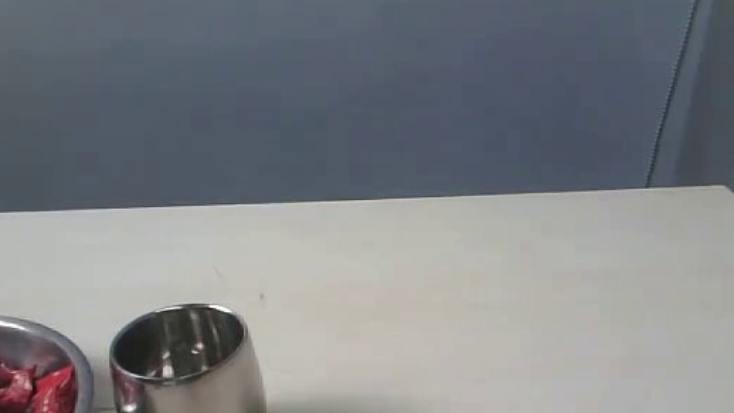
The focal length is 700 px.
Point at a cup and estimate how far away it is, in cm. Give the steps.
Location: (189, 393)
Edge pixels: (117, 408), (262, 381)
Apparent span = sqrt((262 - 117)^2 + (408 - 381)^2) = 147 px
True span ≈ 7.1 cm
Depth = focal length * true span / apparent span = 700 * 7.1 / 147 = 33.8 cm
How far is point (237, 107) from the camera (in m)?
0.869
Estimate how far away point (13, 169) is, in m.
0.894
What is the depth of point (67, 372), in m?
0.396
